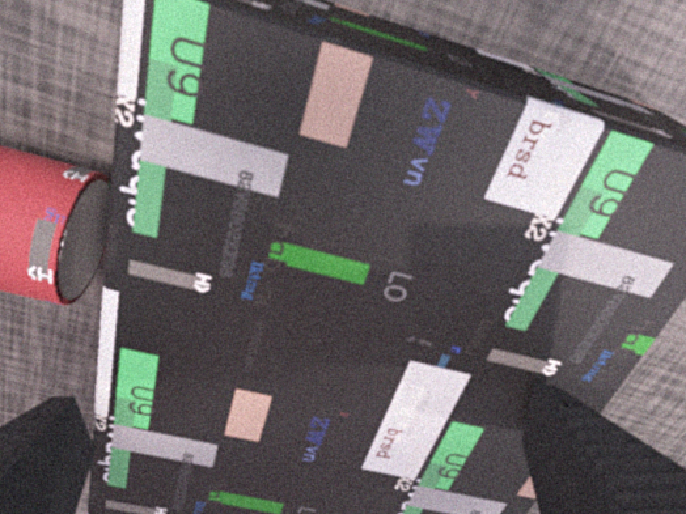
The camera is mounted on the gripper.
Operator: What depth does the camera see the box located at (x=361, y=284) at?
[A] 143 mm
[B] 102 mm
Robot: B
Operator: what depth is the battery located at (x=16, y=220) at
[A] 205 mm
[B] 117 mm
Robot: B
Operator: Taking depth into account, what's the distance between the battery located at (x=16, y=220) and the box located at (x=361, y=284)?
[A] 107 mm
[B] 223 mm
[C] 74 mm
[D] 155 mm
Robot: C
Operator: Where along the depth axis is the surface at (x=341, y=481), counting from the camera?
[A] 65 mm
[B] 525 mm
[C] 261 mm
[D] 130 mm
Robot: D
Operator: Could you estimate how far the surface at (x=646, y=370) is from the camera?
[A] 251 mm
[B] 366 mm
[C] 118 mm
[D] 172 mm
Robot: D
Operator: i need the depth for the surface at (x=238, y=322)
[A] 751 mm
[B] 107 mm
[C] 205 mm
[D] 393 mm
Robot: B
